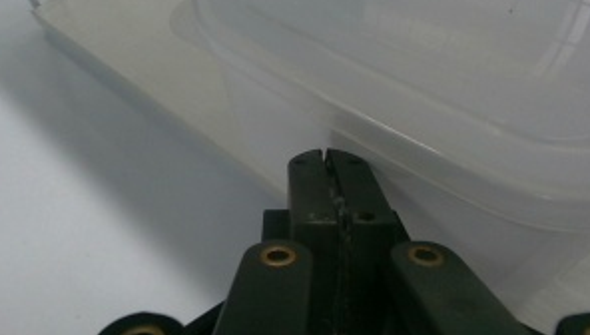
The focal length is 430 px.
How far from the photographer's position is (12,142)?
0.198 meters

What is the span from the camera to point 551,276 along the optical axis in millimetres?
117

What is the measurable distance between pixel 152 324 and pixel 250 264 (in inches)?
0.68

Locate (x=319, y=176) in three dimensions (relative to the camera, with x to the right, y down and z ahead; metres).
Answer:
(0.005, 0.002, 0.096)

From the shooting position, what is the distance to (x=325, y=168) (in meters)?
0.104

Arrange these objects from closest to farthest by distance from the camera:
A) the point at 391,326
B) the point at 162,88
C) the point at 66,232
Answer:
the point at 391,326 → the point at 66,232 → the point at 162,88

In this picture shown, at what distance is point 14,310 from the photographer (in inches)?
5.98

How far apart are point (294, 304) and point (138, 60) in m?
0.174

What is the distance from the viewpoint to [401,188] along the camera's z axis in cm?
10.5

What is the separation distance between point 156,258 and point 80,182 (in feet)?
0.174

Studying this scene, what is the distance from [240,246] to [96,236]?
57 millimetres

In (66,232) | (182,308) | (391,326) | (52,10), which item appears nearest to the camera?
(391,326)

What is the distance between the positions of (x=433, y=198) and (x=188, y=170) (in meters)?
0.113

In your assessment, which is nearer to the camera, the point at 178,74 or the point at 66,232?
the point at 66,232

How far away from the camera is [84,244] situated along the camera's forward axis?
0.165m

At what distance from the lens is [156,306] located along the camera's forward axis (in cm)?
15.0

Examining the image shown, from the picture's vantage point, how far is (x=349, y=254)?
7.9cm

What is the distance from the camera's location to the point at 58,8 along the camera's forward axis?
0.764 feet

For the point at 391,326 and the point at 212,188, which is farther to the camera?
the point at 212,188

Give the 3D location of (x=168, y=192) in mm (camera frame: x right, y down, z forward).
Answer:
(-52, 10, 177)

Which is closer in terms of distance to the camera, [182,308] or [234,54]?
[234,54]

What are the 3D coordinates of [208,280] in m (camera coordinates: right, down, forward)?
(-0.031, 0.040, 0.154)

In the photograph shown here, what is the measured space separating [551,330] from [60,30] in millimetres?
244
